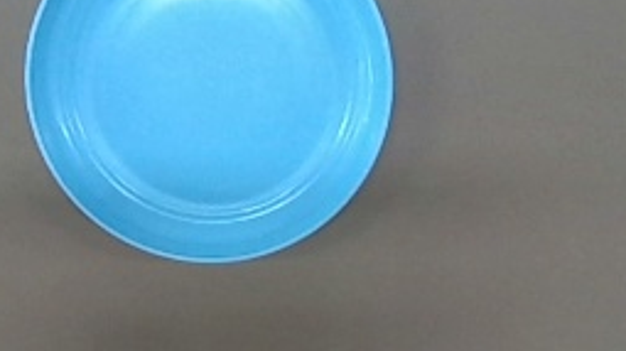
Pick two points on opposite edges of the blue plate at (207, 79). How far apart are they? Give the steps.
True size ≈ 19.8 cm
Edge pixels: (25, 81), (394, 81)
Size in the image = 394 - 25 = 369 px
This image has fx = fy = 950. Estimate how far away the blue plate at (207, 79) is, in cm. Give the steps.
Depth = focal length * true size / size in the image = 950 * 19.8 / 369 = 51.0 cm
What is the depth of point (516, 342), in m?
0.572
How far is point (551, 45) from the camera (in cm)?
53.1
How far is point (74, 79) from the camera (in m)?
0.524
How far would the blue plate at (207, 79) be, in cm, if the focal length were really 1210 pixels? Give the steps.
Depth = focal length * true size / size in the image = 1210 * 19.8 / 369 = 64.9 cm
